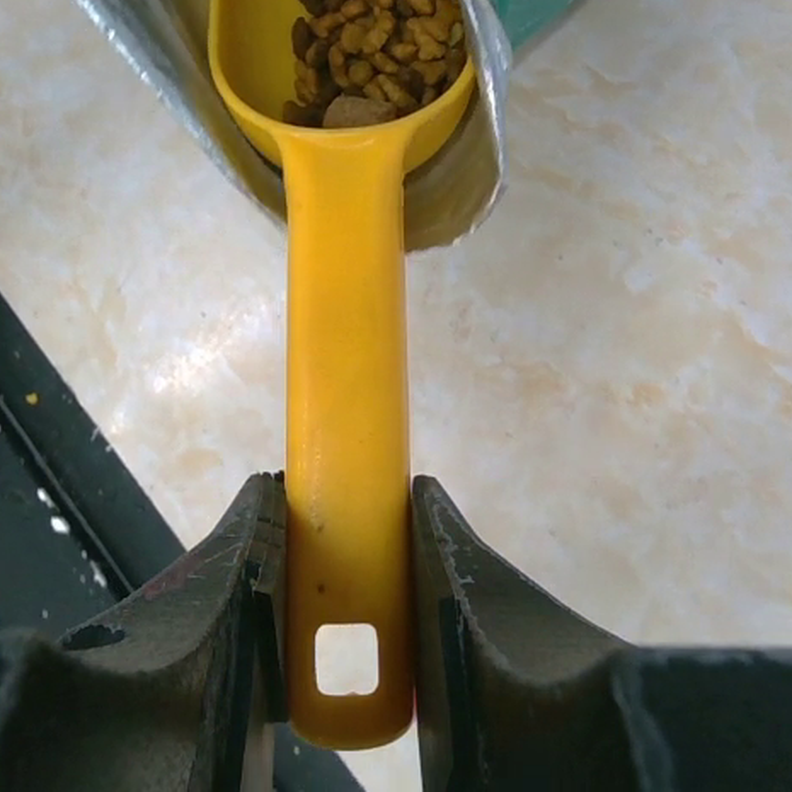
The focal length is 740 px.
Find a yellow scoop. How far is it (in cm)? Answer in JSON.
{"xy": [344, 166], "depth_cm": 13.6}
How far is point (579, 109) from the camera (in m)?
0.364
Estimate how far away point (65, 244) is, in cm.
39.8
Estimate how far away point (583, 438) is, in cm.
33.3
